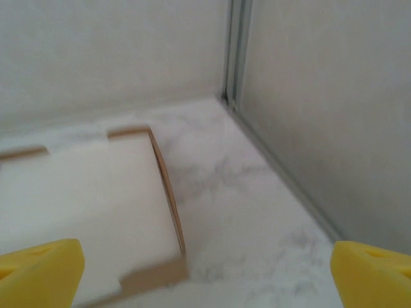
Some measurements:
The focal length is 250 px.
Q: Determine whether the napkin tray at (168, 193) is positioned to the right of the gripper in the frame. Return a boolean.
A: false
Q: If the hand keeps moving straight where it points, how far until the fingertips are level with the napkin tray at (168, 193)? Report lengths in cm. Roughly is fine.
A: 18
